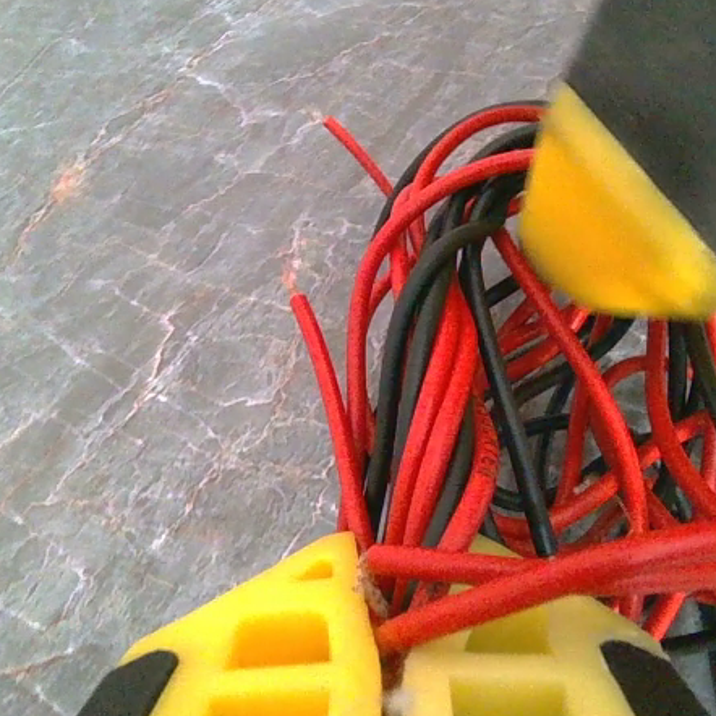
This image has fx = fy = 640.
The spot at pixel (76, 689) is 0.0 centimeters above the table.
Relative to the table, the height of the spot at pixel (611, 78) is 9.5 centimeters.
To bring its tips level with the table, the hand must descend 4.4 centimeters.
